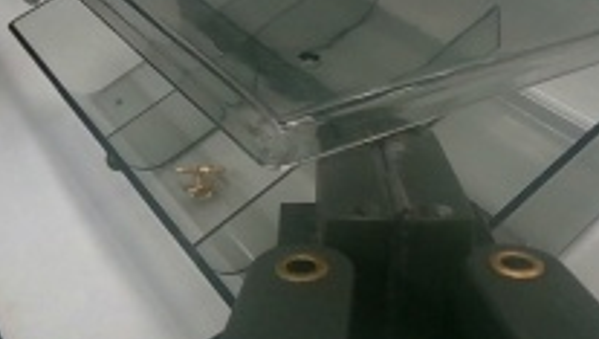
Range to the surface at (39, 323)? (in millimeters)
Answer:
198 millimeters
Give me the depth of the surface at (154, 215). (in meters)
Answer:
0.213 meters
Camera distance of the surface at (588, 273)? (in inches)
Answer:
6.3 inches
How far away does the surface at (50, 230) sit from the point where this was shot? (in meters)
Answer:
0.222 meters
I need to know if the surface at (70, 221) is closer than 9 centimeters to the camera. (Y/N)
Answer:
N
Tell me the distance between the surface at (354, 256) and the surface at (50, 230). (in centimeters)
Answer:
16.8 centimeters
